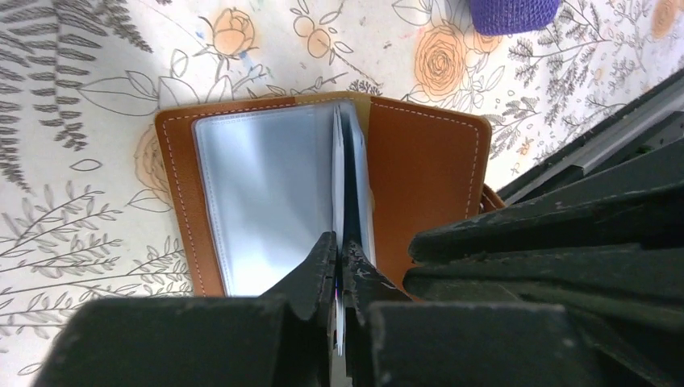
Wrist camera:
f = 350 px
> Along the viewing direction, how far away is the point at (580,269) in centimeters?
About 7.8 centimetres
> Who's closer to the camera, the point at (295,153) or the point at (420,290)?
The point at (420,290)
> Please tell me whether the point at (164,151) or the point at (528,69) is farther from the camera.
The point at (528,69)
> is the point at (64,151) closer than 8 centimetres to the camera
Return a boolean.
False
> From this vantage point, how far off is the point at (306,140) in centimeters?
About 16.0 centimetres
> how far is the point at (64,151) from the point at (306,140) in real life
[centimeters]
About 9.2 centimetres
